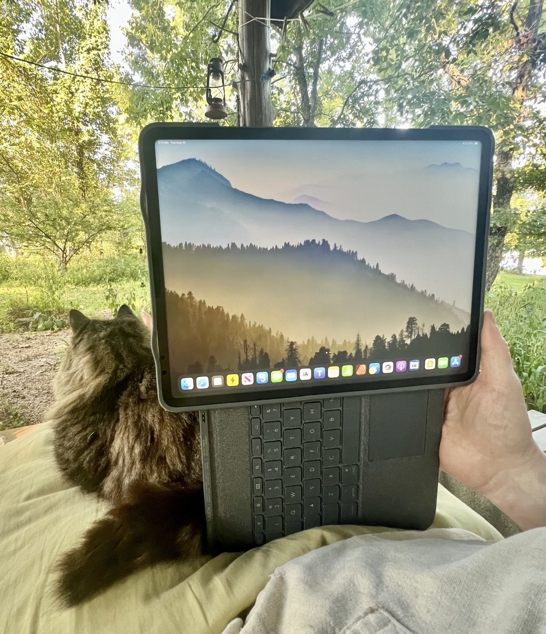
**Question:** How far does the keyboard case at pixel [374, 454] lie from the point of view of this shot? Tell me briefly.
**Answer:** Approximately 45.7 cm.

